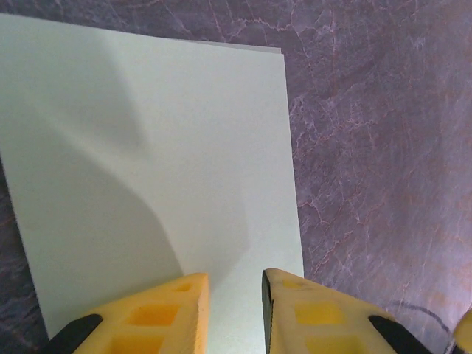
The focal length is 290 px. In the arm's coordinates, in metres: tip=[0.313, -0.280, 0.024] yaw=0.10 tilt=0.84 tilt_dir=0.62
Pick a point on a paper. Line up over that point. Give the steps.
Paper: pixel (146, 151)
Going straight down, the gripper lands at: (214, 275)
Error right in the image ≈ -0.024 m
Error up in the image ≈ 0.044 m
Image right, in the arm's axes = (cos(yaw), sin(yaw)) = (cos(0.10), sin(0.10)) = (0.995, 0.100)
Image up, in the arm's axes = (-sin(yaw), cos(yaw)) = (-0.100, 0.995)
Move = error right × image right + error up × image up = -0.024 × (0.995, 0.100) + 0.044 × (-0.100, 0.995) = (-0.028, 0.041) m
Goal = tip + move = (0.313, -0.280) + (-0.028, 0.041) = (0.285, -0.239) m
Length of the move = √((-0.028)² + 0.041²) = 0.050 m
Lined up already (within 0.02 m)? 0.050 ≥ 0.02, so no
